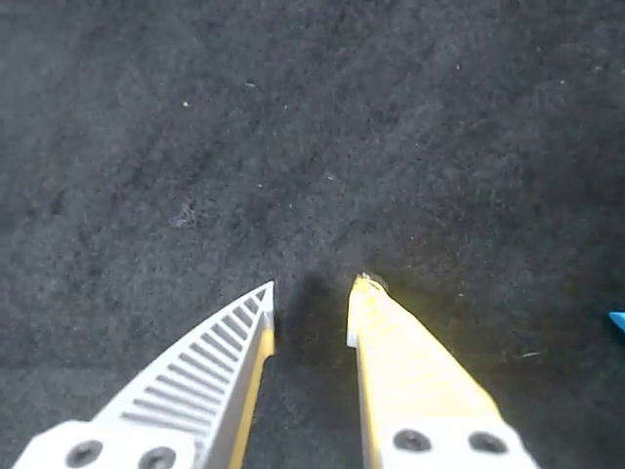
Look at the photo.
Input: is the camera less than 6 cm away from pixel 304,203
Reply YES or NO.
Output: NO
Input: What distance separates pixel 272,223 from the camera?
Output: 13.4 cm
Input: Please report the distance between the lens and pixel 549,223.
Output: 12.6 cm
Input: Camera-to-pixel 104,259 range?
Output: 14.0 cm
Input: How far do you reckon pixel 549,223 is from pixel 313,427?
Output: 9.0 cm
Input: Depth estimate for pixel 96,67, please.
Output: 13.8 cm
